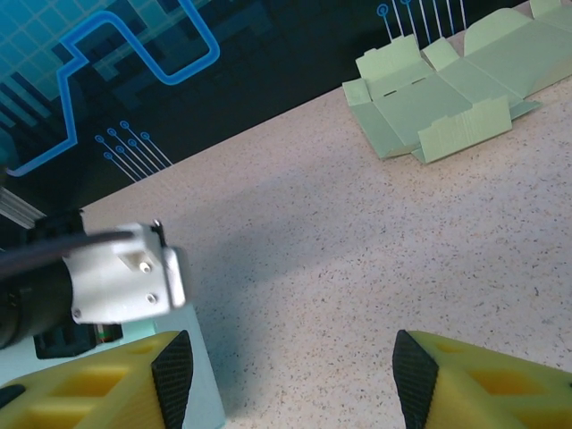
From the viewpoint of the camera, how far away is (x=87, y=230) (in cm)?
78.3

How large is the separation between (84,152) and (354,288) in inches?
26.59

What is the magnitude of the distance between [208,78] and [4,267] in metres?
0.548

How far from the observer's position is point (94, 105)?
669 millimetres

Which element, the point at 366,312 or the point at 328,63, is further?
the point at 328,63

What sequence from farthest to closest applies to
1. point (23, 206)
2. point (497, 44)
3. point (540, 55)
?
point (23, 206), point (497, 44), point (540, 55)

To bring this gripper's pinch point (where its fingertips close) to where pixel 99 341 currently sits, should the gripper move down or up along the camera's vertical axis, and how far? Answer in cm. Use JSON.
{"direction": "down", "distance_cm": 5.1}

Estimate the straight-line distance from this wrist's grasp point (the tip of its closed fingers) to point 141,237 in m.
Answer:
0.150

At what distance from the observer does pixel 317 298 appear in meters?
0.381

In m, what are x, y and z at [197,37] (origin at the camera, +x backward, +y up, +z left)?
(-0.575, 0.300, 0.148)

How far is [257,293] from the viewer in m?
0.427

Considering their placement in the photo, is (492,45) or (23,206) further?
(23,206)

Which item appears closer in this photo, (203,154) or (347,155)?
(347,155)

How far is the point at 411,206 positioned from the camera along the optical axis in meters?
0.395

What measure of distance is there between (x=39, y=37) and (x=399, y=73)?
1.961 feet

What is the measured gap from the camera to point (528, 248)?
12.07 inches

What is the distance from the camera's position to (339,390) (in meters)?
0.311

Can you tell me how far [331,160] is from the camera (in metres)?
0.514

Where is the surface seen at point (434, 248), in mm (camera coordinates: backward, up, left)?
(-351, -30, -148)

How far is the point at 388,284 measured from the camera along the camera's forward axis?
351 millimetres

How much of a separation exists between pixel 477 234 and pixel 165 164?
2.099ft

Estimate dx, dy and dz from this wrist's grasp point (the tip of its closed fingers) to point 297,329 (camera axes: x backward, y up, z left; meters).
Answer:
(-0.277, -0.083, -0.009)

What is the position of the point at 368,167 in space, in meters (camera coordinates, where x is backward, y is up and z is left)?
(-0.467, 0.067, -0.108)

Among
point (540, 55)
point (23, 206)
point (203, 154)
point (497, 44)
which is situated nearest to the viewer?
point (540, 55)

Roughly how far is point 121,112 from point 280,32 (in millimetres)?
345

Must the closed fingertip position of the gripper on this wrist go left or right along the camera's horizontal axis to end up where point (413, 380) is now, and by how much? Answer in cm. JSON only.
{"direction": "right", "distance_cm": 2.8}

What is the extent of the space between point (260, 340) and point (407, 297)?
0.163 meters
